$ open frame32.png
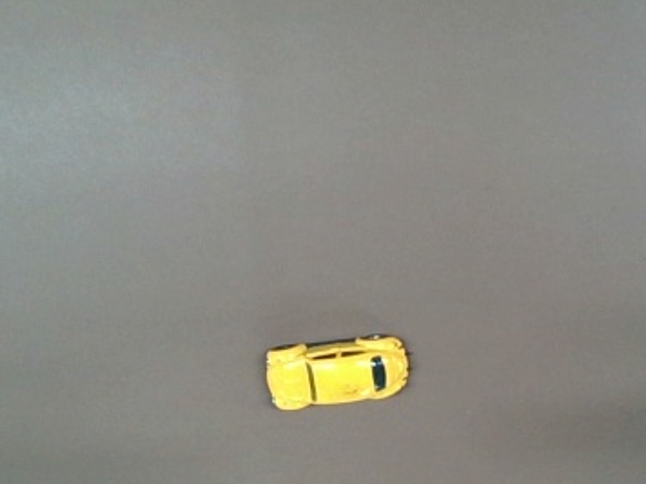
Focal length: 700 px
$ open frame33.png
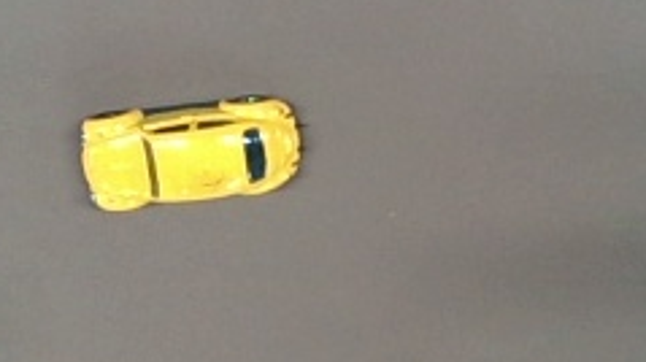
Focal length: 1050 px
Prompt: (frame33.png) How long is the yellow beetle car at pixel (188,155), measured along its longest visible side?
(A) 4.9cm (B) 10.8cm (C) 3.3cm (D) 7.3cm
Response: B

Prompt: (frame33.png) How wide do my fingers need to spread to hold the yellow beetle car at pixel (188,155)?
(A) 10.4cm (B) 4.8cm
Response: B

